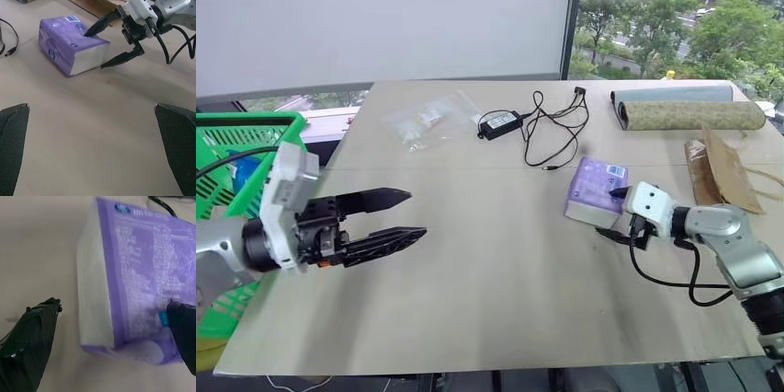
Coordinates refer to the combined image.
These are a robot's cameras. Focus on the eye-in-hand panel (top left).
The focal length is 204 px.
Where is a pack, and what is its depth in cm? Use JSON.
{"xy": [68, 45], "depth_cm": 35.6}
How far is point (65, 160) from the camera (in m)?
0.269
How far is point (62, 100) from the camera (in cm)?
34.7
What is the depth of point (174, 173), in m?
0.083
